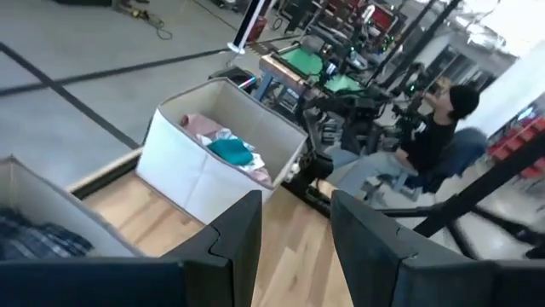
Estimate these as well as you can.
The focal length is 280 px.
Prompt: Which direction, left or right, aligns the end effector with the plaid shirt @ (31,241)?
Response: Left.

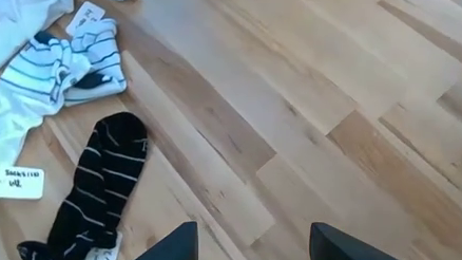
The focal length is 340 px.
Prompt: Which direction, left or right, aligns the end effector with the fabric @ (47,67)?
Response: Left.

